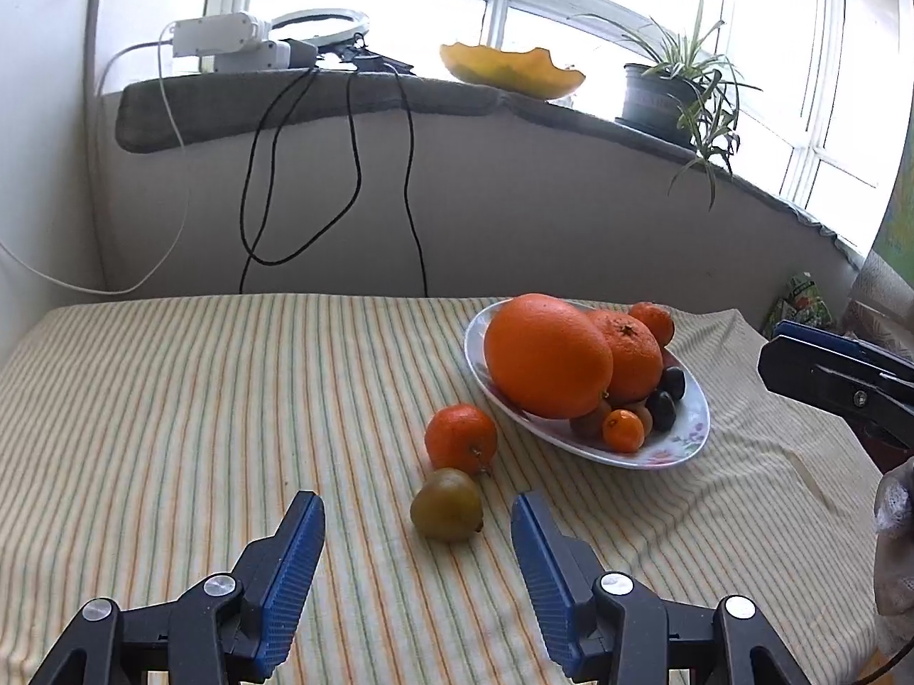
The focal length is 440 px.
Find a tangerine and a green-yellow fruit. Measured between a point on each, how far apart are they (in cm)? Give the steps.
Tangerine: at (547, 356), depth ≈ 21.3 cm
Green-yellow fruit: at (448, 504), depth ≈ 18.6 cm
Offset in the image plane ≈ 8.5 cm
Depth offset = 21.3 - 18.6 = 2.7 cm
Straight-line distance = sqrt(offset in the image plane^2 + depth offset^2) = sqrt(8.5^2 + 2.7^2) = 8.9 cm
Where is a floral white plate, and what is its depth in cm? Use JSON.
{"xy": [665, 449], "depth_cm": 23.0}
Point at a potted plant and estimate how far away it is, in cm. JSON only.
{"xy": [701, 116], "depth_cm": 37.7}
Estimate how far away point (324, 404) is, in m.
0.258
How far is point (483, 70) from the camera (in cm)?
41.1
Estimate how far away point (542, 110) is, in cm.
41.7
